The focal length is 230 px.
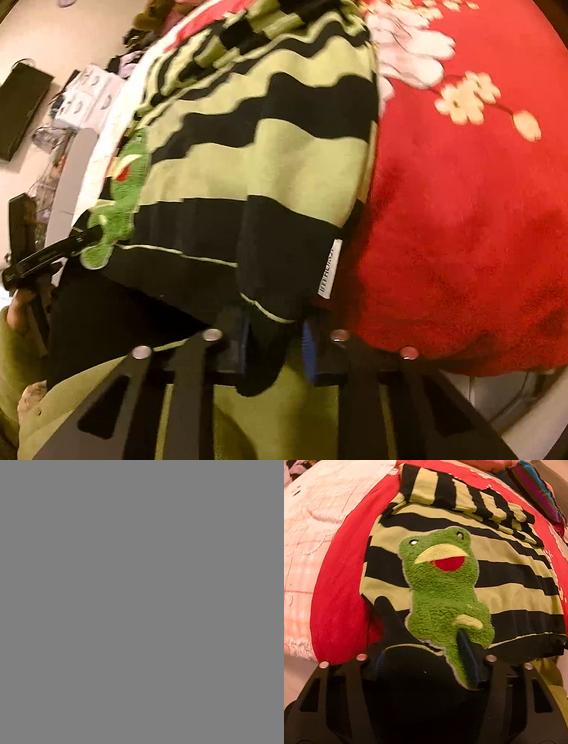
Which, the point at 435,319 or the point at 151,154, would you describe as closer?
the point at 435,319

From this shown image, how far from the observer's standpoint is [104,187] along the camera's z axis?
0.986ft

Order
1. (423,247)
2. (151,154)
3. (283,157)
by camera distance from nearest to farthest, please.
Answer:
(423,247)
(283,157)
(151,154)

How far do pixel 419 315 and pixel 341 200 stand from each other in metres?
0.063

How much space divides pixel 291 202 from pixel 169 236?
12.6 cm

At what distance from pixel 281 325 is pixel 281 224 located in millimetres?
44

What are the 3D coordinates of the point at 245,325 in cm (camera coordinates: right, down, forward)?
(-1.5, 3.8, 8.6)

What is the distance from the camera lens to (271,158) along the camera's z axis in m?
0.108

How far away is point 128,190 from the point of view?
0.859 ft

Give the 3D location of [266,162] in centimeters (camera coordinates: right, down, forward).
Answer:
(-0.8, -3.2, 10.9)

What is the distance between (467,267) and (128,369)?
134 mm

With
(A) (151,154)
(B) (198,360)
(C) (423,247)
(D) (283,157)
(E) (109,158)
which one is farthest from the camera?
(E) (109,158)

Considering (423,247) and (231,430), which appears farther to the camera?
(231,430)

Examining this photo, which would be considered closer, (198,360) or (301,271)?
(198,360)

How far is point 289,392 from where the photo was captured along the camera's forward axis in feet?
0.393

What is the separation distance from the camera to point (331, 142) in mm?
105

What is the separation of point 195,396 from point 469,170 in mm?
133

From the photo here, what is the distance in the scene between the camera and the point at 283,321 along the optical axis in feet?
0.297

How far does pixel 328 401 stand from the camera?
0.353 ft

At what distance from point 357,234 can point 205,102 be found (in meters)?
0.183

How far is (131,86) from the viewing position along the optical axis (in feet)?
1.958

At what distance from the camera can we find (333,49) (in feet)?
0.370

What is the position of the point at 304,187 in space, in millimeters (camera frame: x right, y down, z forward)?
(10, -19, 105)
